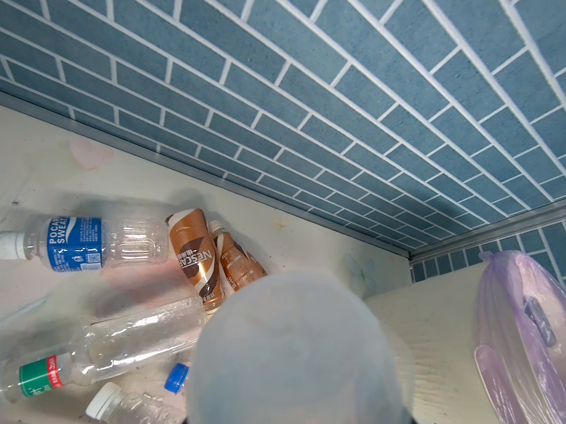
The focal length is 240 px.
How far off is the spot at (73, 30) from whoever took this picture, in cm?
From the lens, the spot at (73, 30) is about 30.9 centimeters away.

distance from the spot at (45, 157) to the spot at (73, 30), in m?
The straight-line distance between the spot at (45, 157) and the spot at (73, 30) is 0.166 meters.

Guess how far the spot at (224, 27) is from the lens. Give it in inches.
The z-distance from the camera to the spot at (224, 27) is 11.3 inches.

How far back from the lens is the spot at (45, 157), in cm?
The spot at (45, 157) is at a depth of 36.6 centimeters.

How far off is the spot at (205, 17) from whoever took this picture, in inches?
Looking through the camera, the spot at (205, 17) is about 11.1 inches away.

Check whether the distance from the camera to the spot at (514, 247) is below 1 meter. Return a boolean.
true

